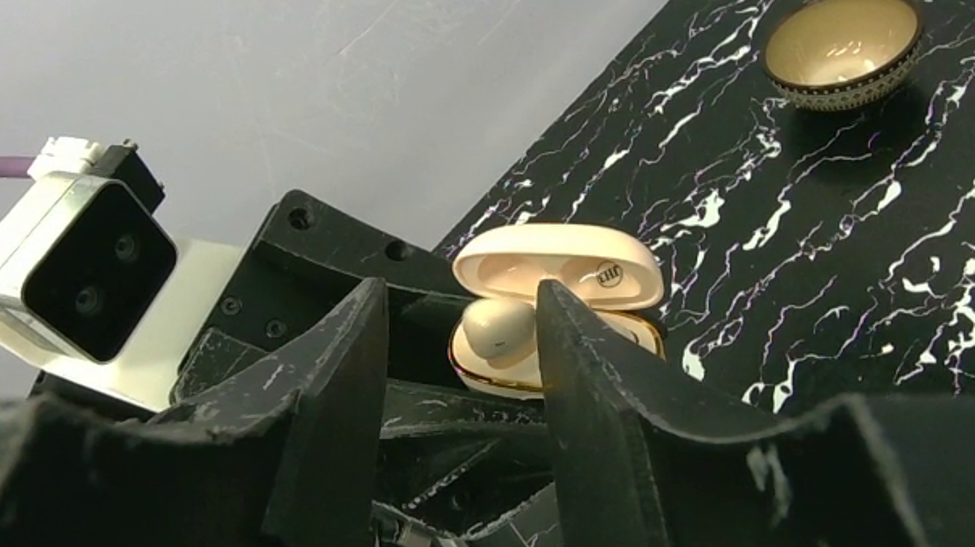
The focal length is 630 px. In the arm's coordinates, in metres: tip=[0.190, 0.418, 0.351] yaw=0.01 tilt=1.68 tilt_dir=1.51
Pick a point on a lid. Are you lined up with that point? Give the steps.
Lid: at (599, 262)
Going straight down, the gripper lands at: (486, 322)
Offset right in the picture ~ 0.031 m
Offset up in the picture ~ 0.007 m
Picture right, in the arm's axes = (cos(yaw), sin(yaw)) = (cos(0.01), sin(0.01)) = (1.000, 0.010)
Picture up, in the arm's axes = (-sin(yaw), cos(yaw)) = (-0.010, 1.000)
Move = offset right * picture right + offset up * picture up = 0.031 * (1.000, 0.010) + 0.007 * (-0.010, 1.000) = (0.031, 0.007) m
New position = tip + move = (0.190, 0.418) + (0.031, 0.007) = (0.221, 0.425) m
Distance to move = sqrt(0.031**2 + 0.007**2) = 0.032 m
Lined up (within 0.02 m)? 0.032 >= 0.02, so no
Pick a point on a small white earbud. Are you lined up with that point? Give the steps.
Small white earbud: at (499, 325)
Going straight down, the gripper lands at: (486, 322)
Offset right in the picture ~ 0.003 m
Offset up in the picture ~ -0.001 m
Picture right, in the arm's axes = (cos(yaw), sin(yaw)) = (cos(0.01), sin(0.01)) = (1.000, 0.010)
Picture up, in the arm's axes = (-sin(yaw), cos(yaw)) = (-0.010, 1.000)
Move = offset right * picture right + offset up * picture up = 0.003 * (1.000, 0.010) + (-0.001) * (-0.010, 1.000) = (0.003, -0.001) m
New position = tip + move = (0.190, 0.418) + (0.003, -0.001) = (0.193, 0.417) m
Distance to move = sqrt(0.003**2 + (-0.001)**2) = 0.003 m
Lined up (within 0.02 m)? 0.003 < 0.02, so yes
